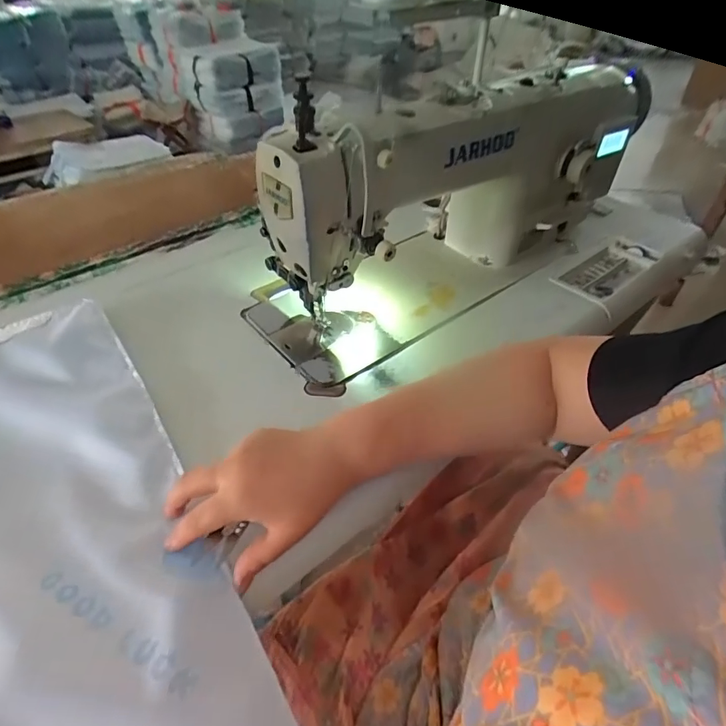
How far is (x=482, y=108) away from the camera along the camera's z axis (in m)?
0.49

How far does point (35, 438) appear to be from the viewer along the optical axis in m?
0.43

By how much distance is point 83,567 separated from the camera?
0.34m

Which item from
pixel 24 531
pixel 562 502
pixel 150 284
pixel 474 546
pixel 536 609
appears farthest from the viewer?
pixel 150 284

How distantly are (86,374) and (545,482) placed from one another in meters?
0.56

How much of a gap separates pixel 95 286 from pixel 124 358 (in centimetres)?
19.2

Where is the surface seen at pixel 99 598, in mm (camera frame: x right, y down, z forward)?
(-187, 167, 326)

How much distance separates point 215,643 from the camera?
1.008 ft

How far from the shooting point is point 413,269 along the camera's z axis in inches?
25.98

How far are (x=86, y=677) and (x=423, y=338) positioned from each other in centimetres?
42.0

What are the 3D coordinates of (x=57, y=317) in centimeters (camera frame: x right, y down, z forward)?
(-36.1, -5.3, 54.5)

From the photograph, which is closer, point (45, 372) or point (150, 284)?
point (45, 372)

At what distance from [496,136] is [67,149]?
8.369ft

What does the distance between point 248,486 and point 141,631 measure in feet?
0.38

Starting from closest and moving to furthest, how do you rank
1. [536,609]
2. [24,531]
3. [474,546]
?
[536,609] → [24,531] → [474,546]

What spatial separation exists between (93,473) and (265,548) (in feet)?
0.59

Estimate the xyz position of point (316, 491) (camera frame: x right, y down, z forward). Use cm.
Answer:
(-3.5, 9.7, 34.8)

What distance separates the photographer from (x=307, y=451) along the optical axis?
0.36m

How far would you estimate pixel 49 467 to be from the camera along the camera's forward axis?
40.6 centimetres

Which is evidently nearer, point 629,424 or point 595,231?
point 629,424

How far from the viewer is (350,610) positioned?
51.9cm

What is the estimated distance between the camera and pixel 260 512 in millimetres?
334

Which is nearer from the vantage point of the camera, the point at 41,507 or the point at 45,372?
the point at 41,507
